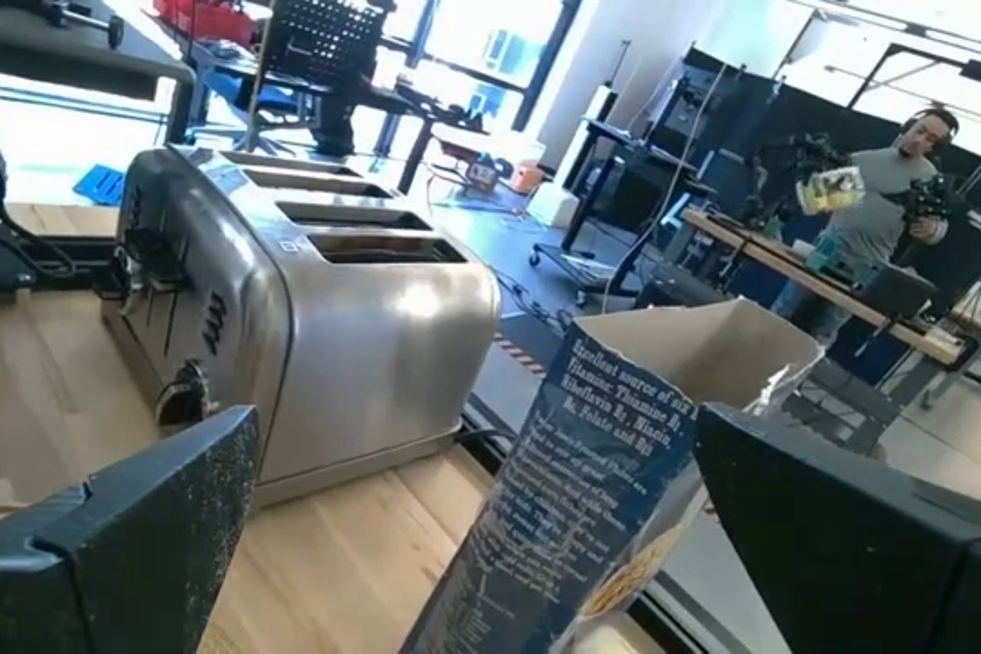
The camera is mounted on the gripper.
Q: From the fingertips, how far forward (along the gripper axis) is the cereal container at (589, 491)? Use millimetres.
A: 107 millimetres
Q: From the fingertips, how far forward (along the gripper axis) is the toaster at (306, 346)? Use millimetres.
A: 249 millimetres
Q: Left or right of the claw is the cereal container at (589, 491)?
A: Right
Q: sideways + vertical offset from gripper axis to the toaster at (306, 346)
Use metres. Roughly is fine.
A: 0.09 metres to the left / 0.09 metres down
